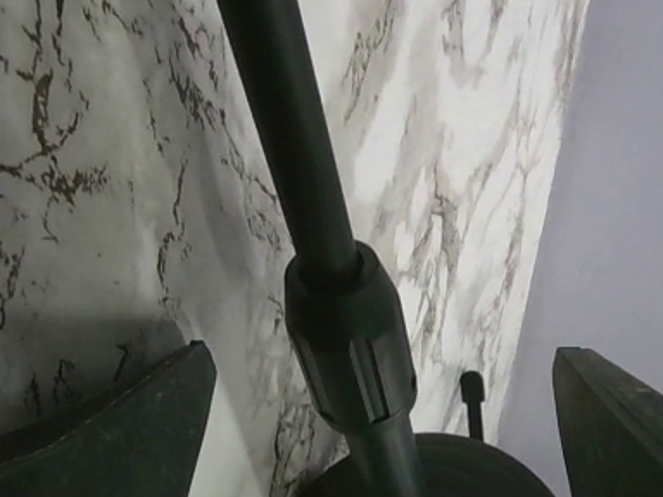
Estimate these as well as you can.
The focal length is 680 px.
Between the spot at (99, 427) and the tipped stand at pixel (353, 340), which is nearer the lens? spot at (99, 427)
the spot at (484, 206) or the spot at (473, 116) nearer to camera spot at (473, 116)
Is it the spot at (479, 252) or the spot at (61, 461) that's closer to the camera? spot at (61, 461)
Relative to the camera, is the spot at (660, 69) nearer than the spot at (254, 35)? No
